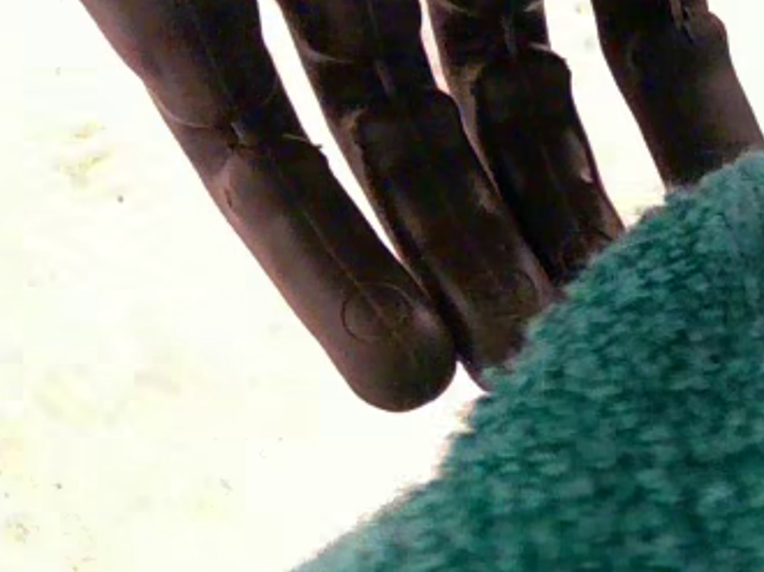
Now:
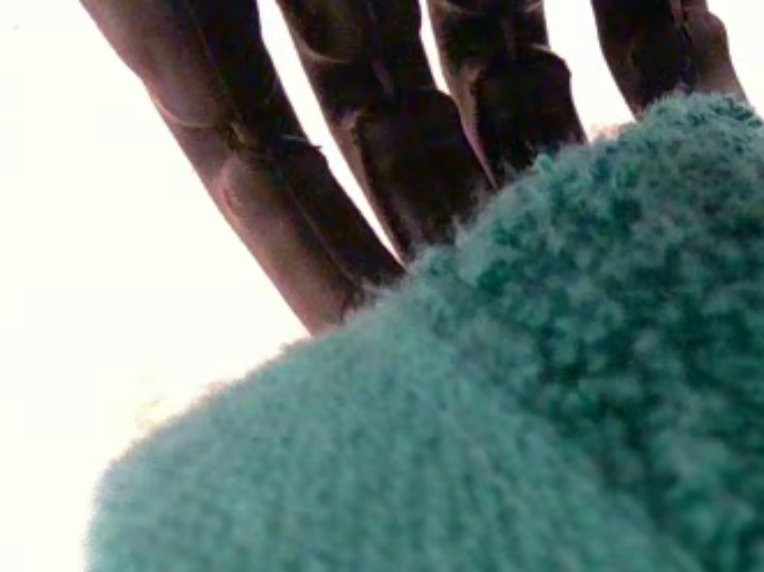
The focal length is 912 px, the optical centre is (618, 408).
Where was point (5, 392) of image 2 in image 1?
out of view
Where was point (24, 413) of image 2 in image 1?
out of view
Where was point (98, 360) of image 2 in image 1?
[25, 106]
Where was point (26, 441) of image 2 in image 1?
out of view
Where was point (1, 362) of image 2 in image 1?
out of view
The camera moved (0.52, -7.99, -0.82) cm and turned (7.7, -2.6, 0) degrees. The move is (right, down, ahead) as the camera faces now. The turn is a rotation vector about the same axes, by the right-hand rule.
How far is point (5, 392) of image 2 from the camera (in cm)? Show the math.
In image 1: out of view, so can't triangulate
Estimated depth ~ 60.6 cm
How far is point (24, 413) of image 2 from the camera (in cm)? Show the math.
In image 1: out of view, so can't triangulate
Estimated depth ~ 60.7 cm
